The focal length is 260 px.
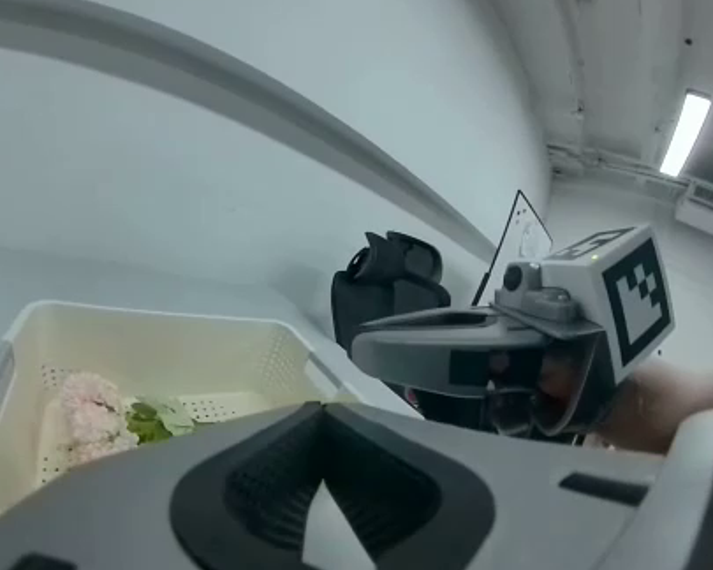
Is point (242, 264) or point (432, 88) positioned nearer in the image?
point (242, 264)

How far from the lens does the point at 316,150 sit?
1.081 metres

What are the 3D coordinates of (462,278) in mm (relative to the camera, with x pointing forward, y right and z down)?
(2480, 1007, -56)

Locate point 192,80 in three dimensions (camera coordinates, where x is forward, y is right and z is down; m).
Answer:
(0.655, -0.533, -0.698)

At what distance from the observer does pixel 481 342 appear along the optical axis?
5.02 inches

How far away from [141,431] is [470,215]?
2110mm

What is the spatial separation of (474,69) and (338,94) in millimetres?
1229

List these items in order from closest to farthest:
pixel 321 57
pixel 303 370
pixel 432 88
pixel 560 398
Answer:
pixel 560 398, pixel 303 370, pixel 321 57, pixel 432 88

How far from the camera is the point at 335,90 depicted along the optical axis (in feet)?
2.931

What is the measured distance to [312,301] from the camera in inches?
53.60

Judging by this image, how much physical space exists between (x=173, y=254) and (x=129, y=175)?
0.319m

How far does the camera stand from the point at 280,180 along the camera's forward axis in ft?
3.358

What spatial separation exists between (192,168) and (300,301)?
781 mm

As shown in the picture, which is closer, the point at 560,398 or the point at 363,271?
the point at 560,398

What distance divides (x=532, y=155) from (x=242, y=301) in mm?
3233

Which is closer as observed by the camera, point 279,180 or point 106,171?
point 106,171

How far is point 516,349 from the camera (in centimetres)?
12.6

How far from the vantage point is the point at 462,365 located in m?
0.129

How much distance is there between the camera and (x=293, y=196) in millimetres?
1086

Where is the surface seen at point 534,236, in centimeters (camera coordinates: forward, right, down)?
(189.4, 139.4, -36.9)

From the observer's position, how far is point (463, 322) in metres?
0.187

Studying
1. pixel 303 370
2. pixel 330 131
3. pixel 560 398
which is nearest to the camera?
pixel 560 398

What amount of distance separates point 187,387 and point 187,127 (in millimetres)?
853
